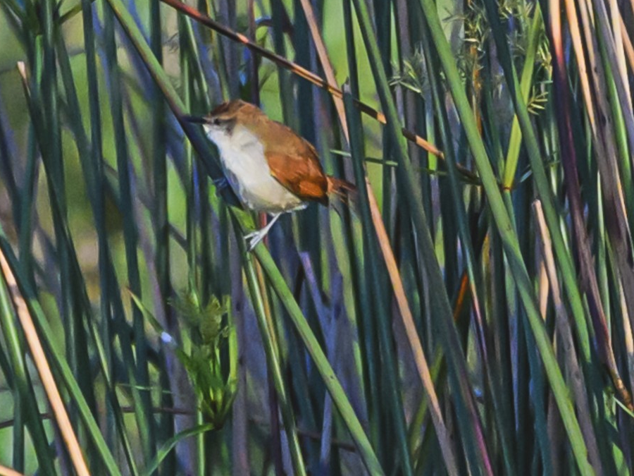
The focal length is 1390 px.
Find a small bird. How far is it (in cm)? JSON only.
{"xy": [268, 164], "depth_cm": 89.4}
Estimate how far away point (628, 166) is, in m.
0.724
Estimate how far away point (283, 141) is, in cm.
89.9
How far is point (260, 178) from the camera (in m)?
0.884
